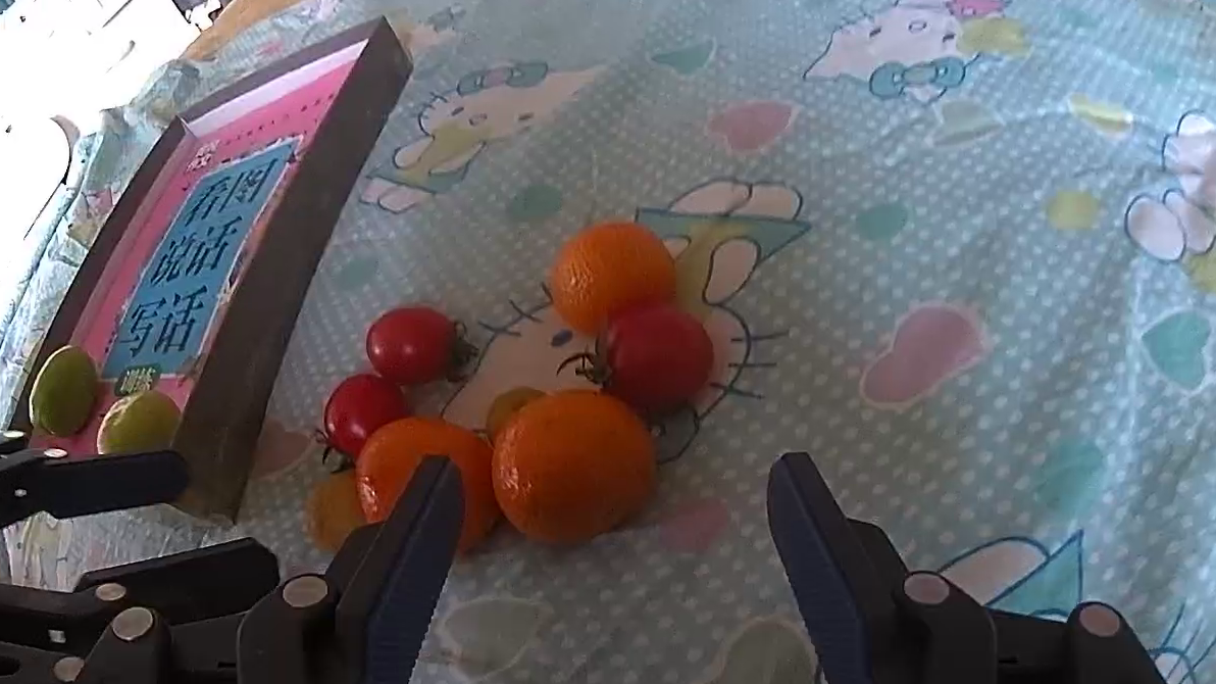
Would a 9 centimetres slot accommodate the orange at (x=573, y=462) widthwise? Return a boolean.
true

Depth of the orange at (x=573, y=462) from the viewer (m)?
0.15 metres

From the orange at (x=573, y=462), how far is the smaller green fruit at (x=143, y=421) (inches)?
7 inches

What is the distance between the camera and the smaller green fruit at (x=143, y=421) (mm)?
184 millimetres

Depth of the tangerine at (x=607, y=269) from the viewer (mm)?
183 millimetres

